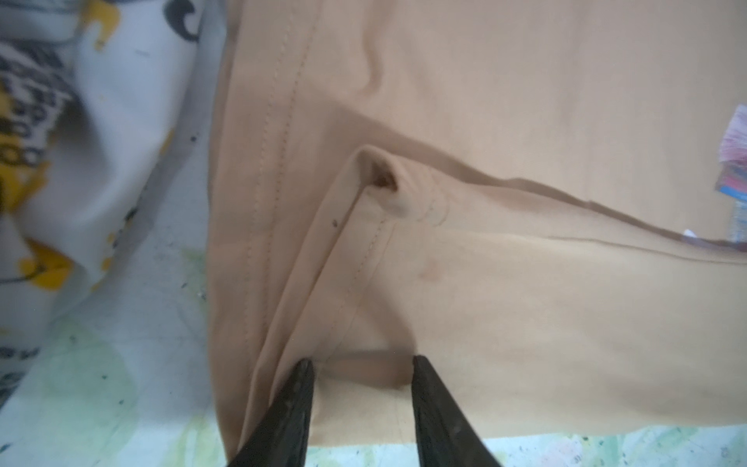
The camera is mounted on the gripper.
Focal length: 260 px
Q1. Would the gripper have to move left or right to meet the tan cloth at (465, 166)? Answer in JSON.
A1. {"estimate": "right"}

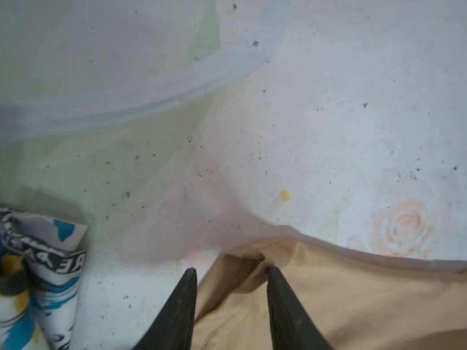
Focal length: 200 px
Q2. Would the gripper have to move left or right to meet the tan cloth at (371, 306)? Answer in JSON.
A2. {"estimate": "right"}

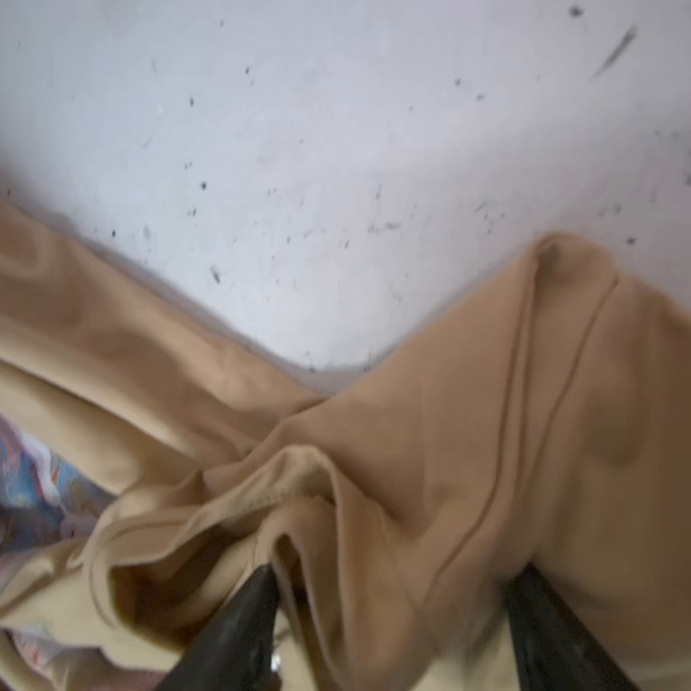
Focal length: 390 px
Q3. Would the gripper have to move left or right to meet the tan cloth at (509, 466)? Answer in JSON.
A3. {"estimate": "right"}

